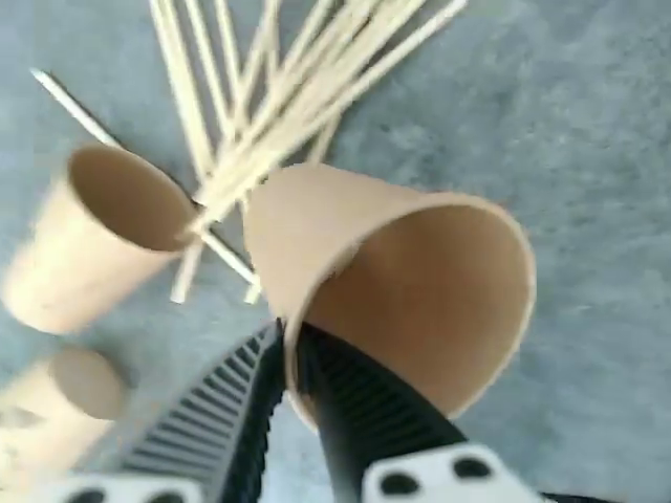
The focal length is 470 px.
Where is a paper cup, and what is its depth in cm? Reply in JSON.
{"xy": [78, 243], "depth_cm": 20.4}
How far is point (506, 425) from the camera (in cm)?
25.1
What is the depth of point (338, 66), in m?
0.22
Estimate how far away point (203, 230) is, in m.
0.25
